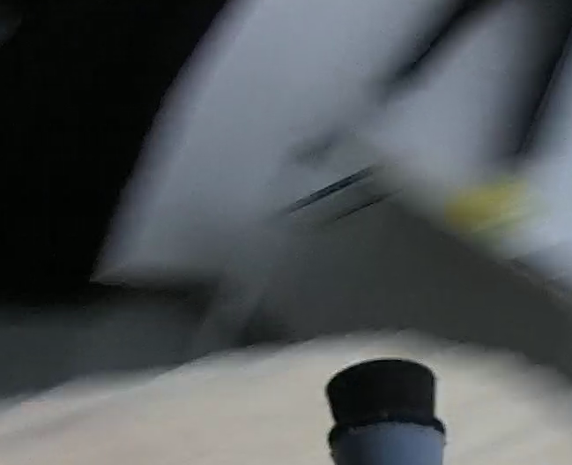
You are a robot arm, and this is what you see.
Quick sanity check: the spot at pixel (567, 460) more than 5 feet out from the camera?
No.
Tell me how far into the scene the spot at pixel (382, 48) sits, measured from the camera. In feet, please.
7.2 feet.
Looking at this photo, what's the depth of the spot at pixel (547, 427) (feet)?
3.0 feet.
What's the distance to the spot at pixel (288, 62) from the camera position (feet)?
7.2 feet.
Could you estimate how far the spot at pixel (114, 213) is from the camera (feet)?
6.1 feet.
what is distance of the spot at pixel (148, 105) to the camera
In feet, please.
5.8 feet.
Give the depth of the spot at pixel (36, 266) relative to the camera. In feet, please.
5.8 feet.
